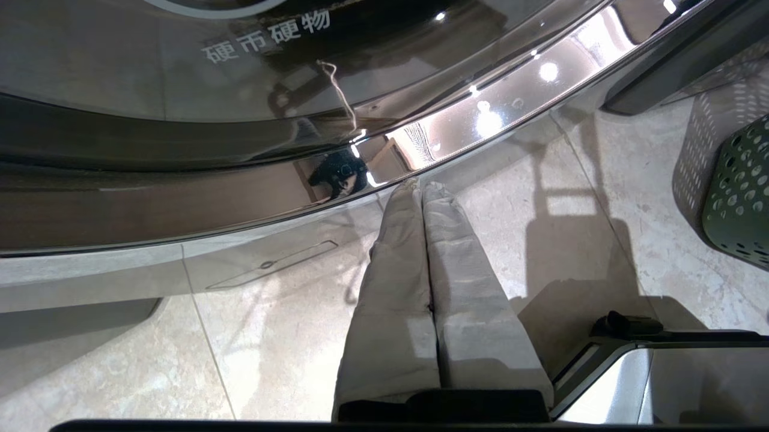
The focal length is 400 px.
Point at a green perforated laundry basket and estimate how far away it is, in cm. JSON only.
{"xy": [735, 213], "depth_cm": 56.9}
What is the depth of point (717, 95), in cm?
68.0
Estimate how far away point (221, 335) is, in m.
0.62
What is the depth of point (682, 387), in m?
0.36
